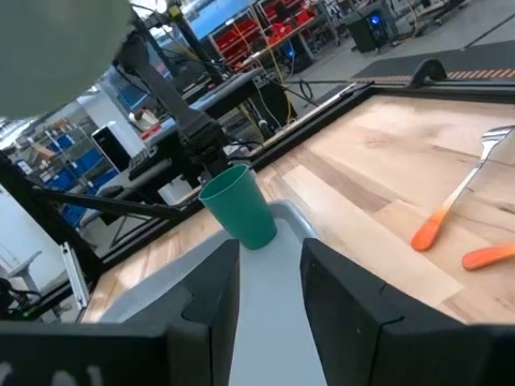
Q: To reach where the orange-handled spoon at (485, 256) sits, must the cup at (230, 196) move closer to the camera or farther from the camera?
1) farther 2) closer
A: 2) closer
Q: To end up at the orange-handled spoon at (485, 256), should the cup at (230, 196) be nudged left or right?
1) right 2) left
A: 1) right
Q: Select up or down. In the frame, which way is the orange-handled spoon at (485, 256) from the cup at (230, 196)?
1) up 2) down
A: 2) down
